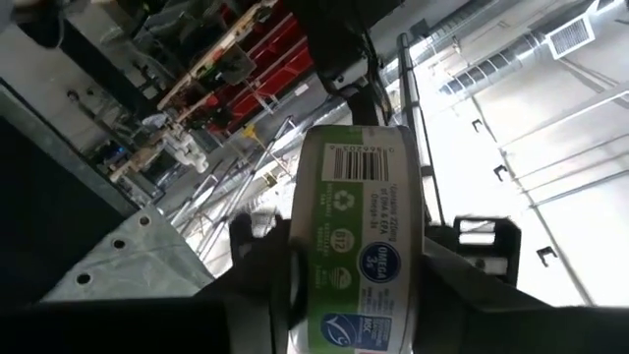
**Question:** How far into the scene is the green-labelled tin near (x=359, y=236), counting from the camera? (in m)
**Answer:** 0.08

**Question:** Which is closest to the camera between the spot at (x=437, y=78) and the spot at (x=137, y=278)?
**Answer:** spot at (x=137, y=278)

**Question:** What's the distance from my viewpoint to the spot at (x=465, y=130)? (in m)
**Answer:** 3.31

**Question:** Tell me if the spot at (x=582, y=278) is beyond 0.8 m from the camera. Return a boolean.
**Answer:** true

**Question:** From this vantage point, how far off is the spot at (x=371, y=252)? (in m)
**Answer:** 0.08

**Question:** depth of the spot at (x=227, y=153)
(in m)
**Answer:** 4.80

